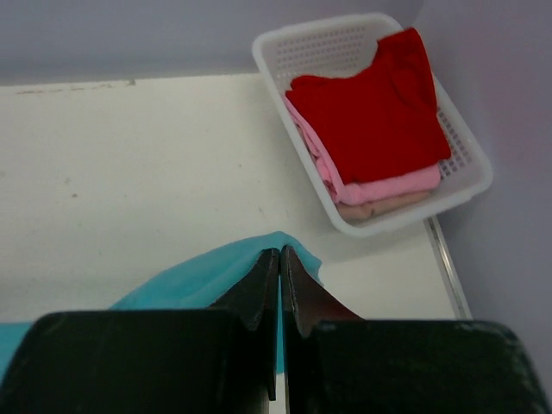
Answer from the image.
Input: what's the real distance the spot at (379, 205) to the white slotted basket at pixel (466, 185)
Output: Approx. 0.136 meters
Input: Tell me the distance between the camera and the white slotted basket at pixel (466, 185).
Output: Approx. 0.506 meters
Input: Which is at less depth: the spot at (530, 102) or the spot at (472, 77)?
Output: The spot at (530, 102)
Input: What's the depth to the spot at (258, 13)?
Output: Approx. 0.533 meters
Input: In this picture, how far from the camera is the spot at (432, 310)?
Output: Approx. 0.509 meters
